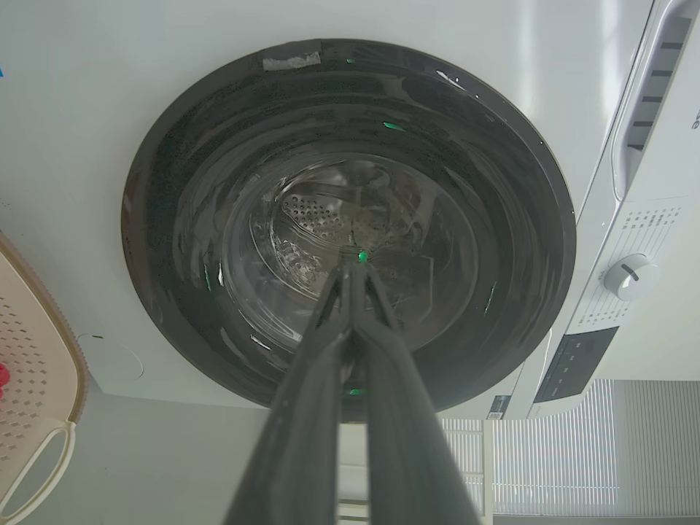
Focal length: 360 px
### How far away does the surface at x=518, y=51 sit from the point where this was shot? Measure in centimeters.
I'd say 29.4 cm.

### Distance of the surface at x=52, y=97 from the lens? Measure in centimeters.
The camera is 35.8 cm from the surface at x=52, y=97.

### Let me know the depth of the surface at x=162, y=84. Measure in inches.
It's about 13.3 in away.

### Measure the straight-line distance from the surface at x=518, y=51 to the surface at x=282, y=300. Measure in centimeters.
Close to 41.3 cm.

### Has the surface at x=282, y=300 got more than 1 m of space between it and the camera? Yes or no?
no

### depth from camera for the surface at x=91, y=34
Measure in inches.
12.6 in or so.

